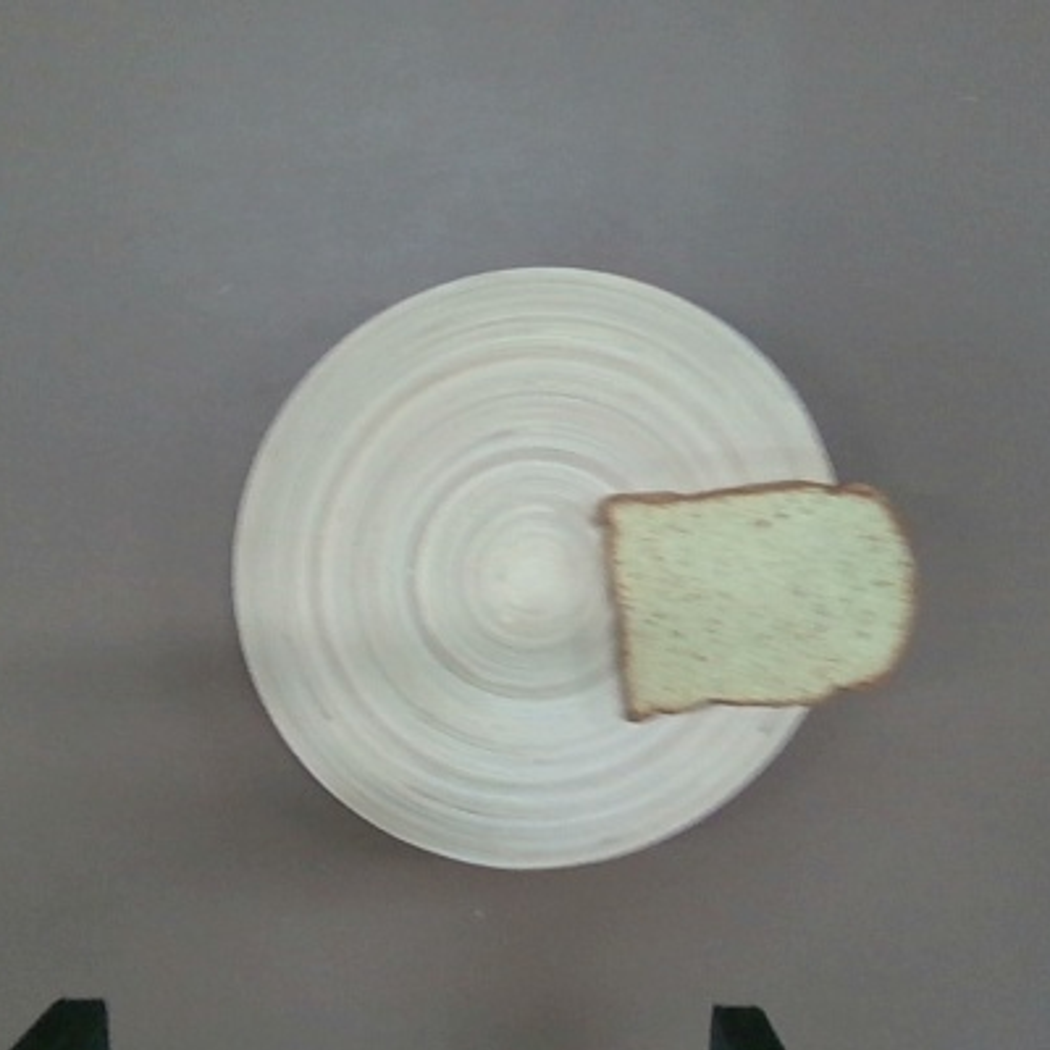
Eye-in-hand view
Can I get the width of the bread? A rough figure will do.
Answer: about 143 mm
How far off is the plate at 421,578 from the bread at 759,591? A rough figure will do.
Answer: about 169 mm
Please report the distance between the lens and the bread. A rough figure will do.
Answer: about 495 mm
